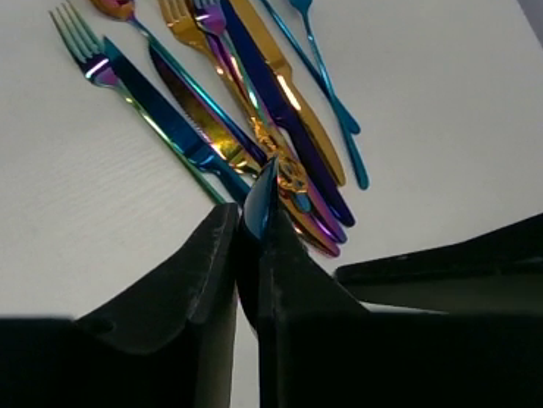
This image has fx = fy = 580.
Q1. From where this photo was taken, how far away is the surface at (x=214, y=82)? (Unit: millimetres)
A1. Around 426mm.

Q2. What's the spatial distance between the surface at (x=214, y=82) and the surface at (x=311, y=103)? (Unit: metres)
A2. My estimate is 0.086m.

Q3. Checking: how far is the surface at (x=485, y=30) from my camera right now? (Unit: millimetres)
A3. About 586mm.

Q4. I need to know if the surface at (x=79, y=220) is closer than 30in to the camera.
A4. yes

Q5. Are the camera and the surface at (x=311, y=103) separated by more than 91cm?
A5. no

